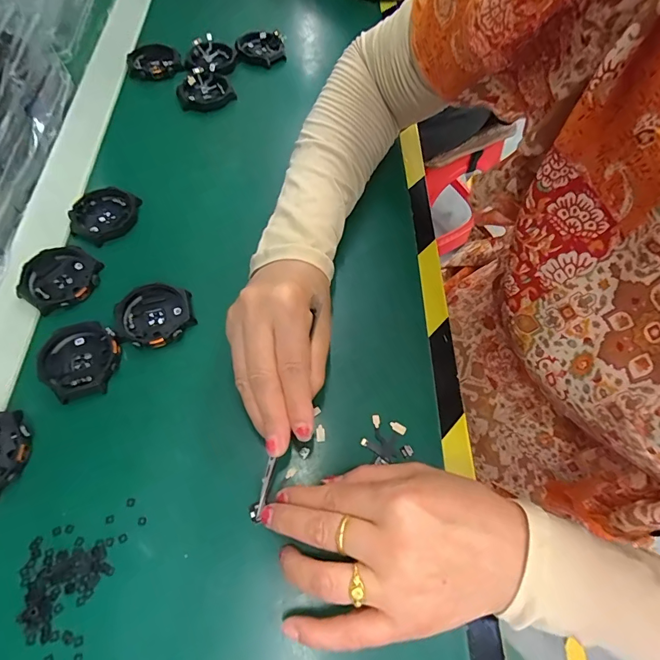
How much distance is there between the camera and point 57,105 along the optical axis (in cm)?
38.4

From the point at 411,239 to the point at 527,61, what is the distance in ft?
0.461

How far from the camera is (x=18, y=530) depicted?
0.233 m

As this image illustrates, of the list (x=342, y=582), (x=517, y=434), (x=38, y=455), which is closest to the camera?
(x=342, y=582)

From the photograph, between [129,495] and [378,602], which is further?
[129,495]

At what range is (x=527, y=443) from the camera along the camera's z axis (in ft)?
1.184

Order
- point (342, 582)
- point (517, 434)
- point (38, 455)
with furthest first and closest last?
point (517, 434), point (38, 455), point (342, 582)

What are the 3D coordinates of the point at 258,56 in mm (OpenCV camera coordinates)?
(-77, -294, 440)

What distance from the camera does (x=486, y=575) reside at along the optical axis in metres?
0.196

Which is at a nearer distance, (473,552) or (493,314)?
(473,552)

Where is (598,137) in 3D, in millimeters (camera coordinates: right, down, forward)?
(140, -100, 213)

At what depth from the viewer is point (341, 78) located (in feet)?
1.093

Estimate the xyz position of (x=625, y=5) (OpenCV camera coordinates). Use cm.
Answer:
(12.7, -13.9, 17.5)

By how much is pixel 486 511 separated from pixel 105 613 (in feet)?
0.680

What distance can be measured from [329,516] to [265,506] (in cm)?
4.7

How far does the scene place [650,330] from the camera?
21.4 centimetres

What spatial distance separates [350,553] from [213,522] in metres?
0.088

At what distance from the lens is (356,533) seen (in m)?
0.206

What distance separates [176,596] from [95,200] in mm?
302

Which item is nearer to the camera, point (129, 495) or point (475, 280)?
point (129, 495)

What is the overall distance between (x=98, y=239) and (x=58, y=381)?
118 millimetres

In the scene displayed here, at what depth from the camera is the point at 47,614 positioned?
8.48 inches

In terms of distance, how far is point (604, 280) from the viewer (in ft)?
0.773
